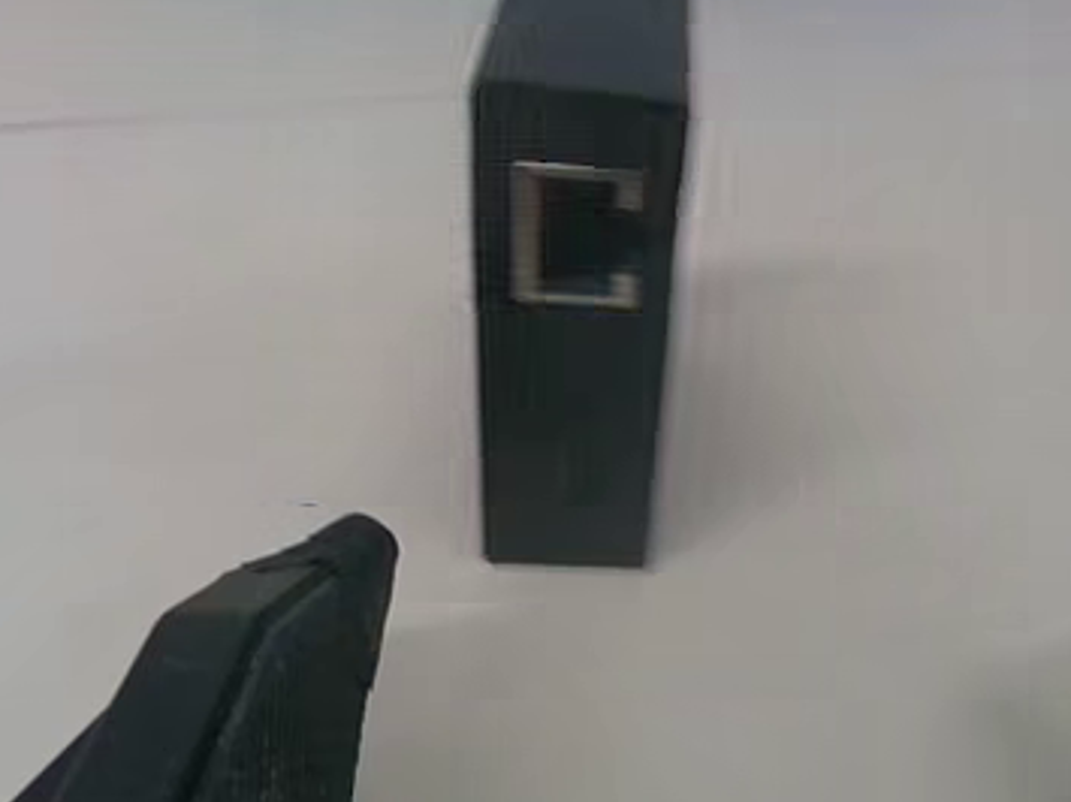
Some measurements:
Along the camera axes (x right, y down, z forward), how far is the metal-rimmed port from the camera in each direction? Give signed values in mm. -> (-6, -20, 105)
